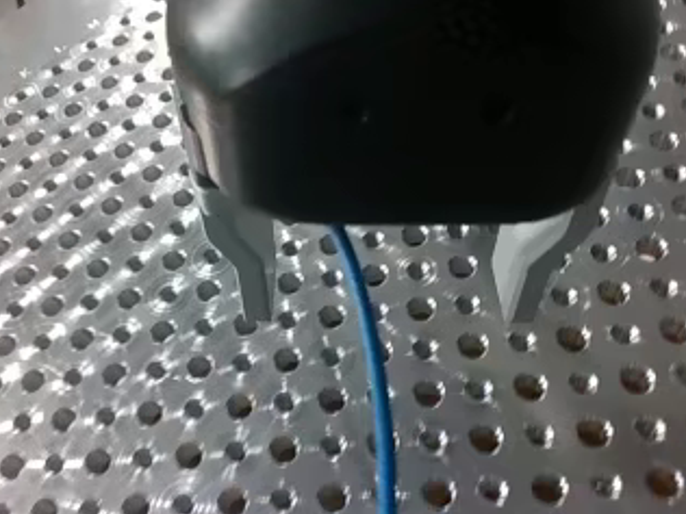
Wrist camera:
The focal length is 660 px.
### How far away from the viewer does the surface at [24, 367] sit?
About 21.9 centimetres.

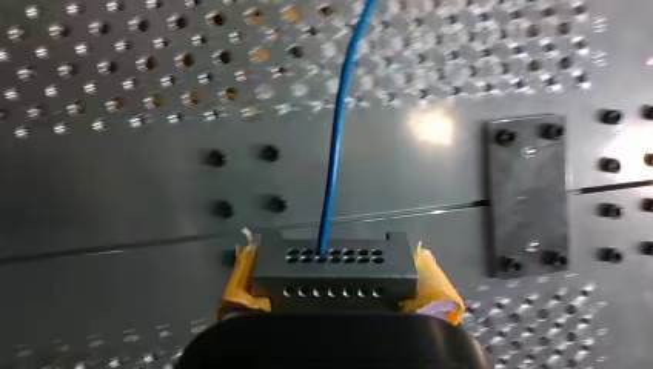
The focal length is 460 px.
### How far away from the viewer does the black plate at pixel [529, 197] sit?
About 28.7 centimetres.

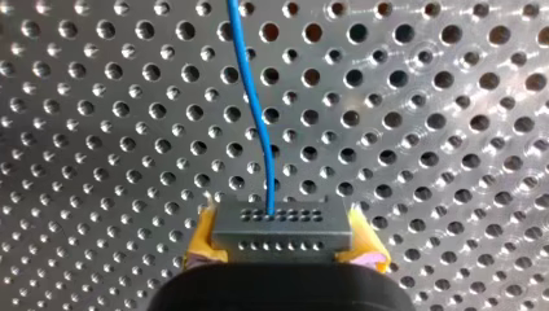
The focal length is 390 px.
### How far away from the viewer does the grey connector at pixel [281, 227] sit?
About 11.4 centimetres.

